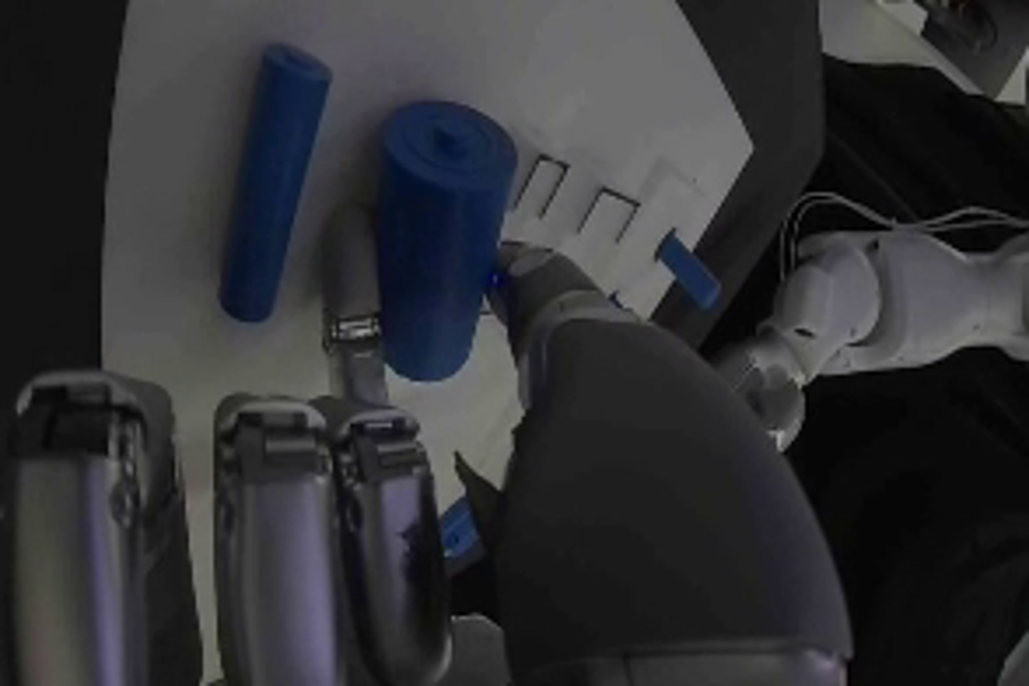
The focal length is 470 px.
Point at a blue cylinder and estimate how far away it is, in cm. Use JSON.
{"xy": [292, 85], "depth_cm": 8.0}
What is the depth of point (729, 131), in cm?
25.3
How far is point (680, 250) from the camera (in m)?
0.26
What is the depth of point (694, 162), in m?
0.24
